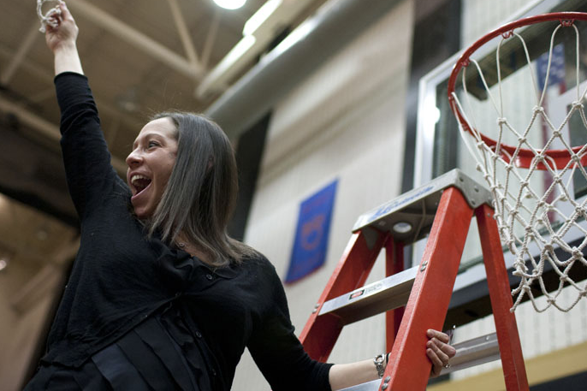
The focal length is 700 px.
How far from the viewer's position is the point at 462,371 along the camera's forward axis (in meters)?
3.74

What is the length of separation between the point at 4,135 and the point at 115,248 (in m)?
5.85

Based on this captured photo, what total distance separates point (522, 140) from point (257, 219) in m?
4.48

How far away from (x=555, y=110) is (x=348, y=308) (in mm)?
1466

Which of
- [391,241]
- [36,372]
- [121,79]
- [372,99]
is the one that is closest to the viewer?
[36,372]

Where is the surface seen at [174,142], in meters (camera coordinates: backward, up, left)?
(-1.65, 0.13, 0.28)

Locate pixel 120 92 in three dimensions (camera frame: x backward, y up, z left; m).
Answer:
(-9.54, 1.42, 2.39)

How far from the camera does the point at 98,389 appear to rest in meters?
1.21

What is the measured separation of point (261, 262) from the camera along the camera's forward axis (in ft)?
5.33

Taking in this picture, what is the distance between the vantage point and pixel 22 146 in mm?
6749

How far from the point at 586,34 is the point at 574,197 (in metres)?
0.73

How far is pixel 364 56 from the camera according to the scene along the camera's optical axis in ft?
20.3

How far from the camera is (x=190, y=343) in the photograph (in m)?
1.35

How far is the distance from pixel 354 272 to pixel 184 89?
760 cm

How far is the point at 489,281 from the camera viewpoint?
1987mm

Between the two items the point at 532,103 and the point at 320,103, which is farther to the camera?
the point at 320,103

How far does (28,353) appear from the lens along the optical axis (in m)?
11.9

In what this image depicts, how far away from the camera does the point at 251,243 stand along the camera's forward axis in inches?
256

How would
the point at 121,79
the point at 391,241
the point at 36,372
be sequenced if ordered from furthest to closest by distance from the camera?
1. the point at 121,79
2. the point at 391,241
3. the point at 36,372

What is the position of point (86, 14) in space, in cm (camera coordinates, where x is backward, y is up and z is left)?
(-730, 192, 220)

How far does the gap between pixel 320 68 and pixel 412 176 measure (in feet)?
8.83

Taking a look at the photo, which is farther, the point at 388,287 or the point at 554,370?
the point at 554,370
